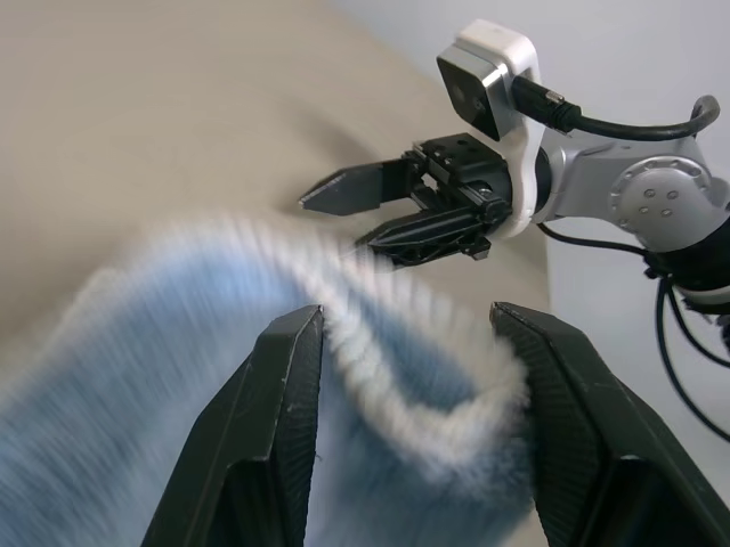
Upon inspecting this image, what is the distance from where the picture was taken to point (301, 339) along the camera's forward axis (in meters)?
0.081

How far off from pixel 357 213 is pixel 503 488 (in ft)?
0.749

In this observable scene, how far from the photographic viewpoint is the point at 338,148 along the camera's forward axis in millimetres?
324

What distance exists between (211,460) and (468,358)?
54 mm

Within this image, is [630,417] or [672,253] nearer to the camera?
[630,417]

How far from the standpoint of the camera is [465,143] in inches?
10.02

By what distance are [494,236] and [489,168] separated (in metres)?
0.038

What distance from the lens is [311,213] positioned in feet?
0.873

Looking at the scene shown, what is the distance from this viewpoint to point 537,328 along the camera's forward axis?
0.080 meters

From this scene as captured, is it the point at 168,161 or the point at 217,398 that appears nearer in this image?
the point at 217,398

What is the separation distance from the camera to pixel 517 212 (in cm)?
24.2

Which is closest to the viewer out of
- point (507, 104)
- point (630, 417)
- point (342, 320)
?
point (630, 417)

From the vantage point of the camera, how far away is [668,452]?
0.199 ft

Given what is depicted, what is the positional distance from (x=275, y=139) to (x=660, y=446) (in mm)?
272

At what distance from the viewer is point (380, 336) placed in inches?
4.12

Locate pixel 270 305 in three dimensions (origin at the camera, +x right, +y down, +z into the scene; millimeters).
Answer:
(-23, 8, 111)

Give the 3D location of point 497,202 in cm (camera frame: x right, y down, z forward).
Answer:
(6.7, -3.7, 22.7)

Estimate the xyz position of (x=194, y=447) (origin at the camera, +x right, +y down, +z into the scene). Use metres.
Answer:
(-0.025, 0.025, 0.064)

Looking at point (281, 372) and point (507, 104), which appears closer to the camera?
point (281, 372)

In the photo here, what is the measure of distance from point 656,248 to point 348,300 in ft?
0.816

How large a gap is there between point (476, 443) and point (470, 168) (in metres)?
0.178

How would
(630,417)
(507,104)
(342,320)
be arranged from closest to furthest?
1. (630,417)
2. (342,320)
3. (507,104)

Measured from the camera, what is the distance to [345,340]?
0.327ft
